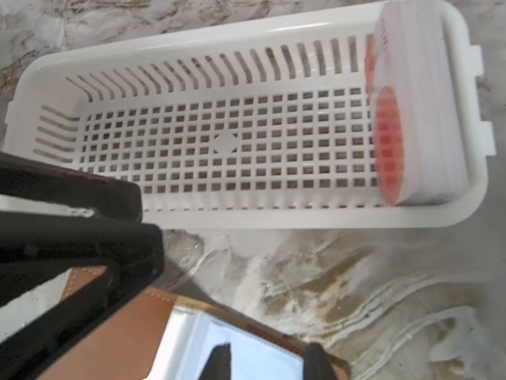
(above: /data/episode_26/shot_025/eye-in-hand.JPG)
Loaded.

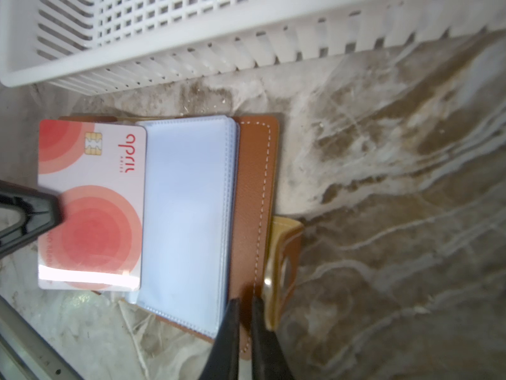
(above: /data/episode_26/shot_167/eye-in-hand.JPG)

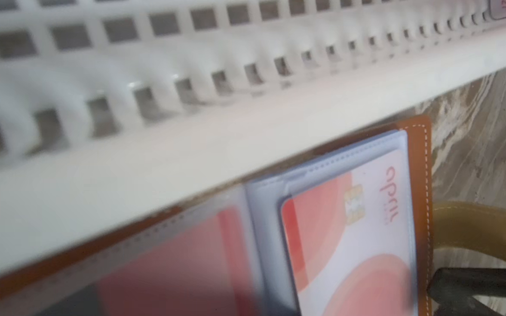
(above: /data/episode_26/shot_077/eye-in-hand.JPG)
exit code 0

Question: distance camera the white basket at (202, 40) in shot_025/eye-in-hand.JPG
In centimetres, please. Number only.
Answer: 21.3

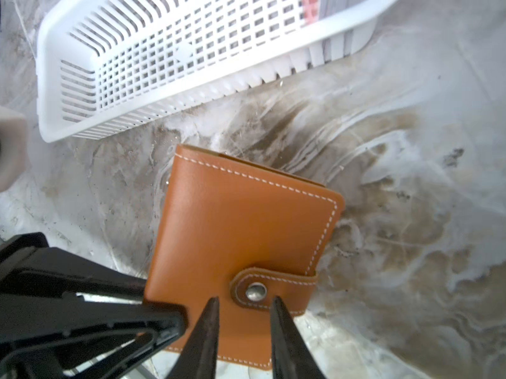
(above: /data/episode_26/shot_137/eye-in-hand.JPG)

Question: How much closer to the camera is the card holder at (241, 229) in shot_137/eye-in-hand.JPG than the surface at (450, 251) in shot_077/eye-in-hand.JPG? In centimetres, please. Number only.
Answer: 4.8

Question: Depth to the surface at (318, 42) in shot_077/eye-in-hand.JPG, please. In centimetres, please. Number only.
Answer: 9.1

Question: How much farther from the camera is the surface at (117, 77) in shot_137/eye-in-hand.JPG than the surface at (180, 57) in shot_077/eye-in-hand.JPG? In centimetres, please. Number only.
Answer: 12.0

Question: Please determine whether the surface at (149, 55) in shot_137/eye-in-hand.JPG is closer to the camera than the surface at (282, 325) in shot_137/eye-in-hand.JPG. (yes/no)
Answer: No

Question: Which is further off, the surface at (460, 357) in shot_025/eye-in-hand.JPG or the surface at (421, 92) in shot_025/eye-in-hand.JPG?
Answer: surface at (460, 357) in shot_025/eye-in-hand.JPG

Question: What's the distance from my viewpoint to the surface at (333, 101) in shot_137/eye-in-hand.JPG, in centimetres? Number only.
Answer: 12.4

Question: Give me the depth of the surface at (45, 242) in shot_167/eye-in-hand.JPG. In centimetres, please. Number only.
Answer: 11.3

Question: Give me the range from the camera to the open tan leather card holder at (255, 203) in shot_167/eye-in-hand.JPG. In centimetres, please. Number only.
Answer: 9.5

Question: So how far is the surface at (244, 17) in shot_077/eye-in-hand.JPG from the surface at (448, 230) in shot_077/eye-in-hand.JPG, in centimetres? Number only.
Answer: 12.0

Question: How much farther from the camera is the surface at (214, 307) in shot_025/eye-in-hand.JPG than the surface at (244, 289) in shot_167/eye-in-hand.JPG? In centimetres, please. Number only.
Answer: 12.7

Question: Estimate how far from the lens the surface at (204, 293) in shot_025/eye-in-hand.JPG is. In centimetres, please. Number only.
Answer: 23.0

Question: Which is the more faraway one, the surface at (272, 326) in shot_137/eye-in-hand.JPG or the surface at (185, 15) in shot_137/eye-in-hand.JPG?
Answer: surface at (185, 15) in shot_137/eye-in-hand.JPG

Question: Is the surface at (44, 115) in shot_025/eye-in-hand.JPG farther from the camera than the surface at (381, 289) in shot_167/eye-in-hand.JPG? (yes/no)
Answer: Yes

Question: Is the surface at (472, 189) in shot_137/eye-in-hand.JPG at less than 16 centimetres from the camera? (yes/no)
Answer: Yes

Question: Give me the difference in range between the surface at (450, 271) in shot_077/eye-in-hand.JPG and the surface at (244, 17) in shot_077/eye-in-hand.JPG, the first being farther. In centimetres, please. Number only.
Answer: 3.0

